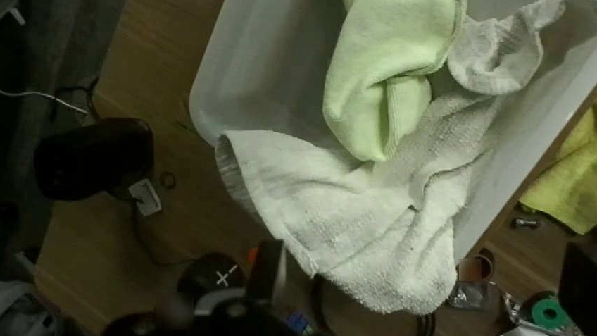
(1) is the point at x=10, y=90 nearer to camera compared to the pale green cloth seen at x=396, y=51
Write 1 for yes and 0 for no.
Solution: 0
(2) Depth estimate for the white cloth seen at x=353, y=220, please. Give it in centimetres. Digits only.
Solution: 41.8
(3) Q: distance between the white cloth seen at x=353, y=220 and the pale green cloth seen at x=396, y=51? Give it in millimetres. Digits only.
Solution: 140
